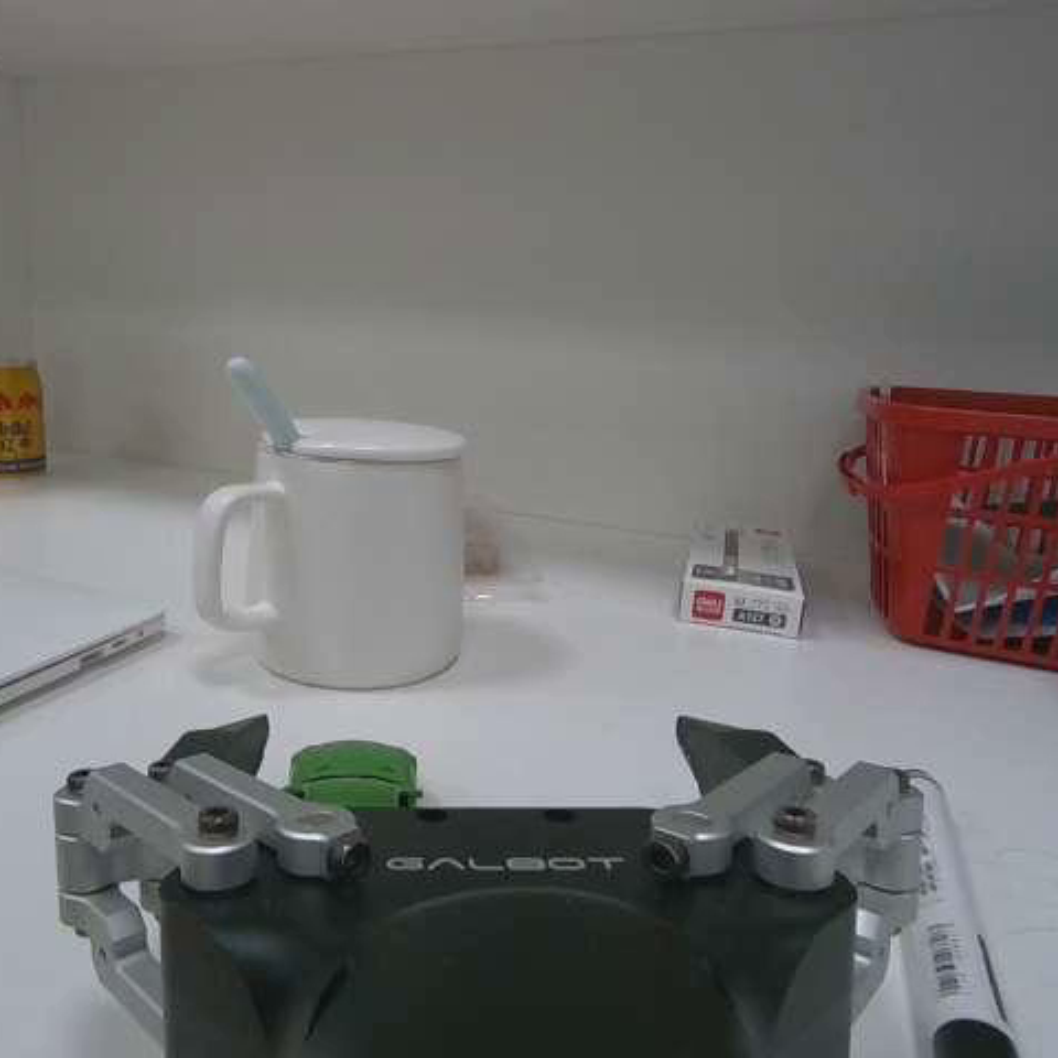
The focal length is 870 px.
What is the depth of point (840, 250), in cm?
53.2
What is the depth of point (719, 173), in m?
0.55
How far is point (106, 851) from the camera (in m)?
0.16
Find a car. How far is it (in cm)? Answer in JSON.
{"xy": [353, 772], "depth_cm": 24.4}
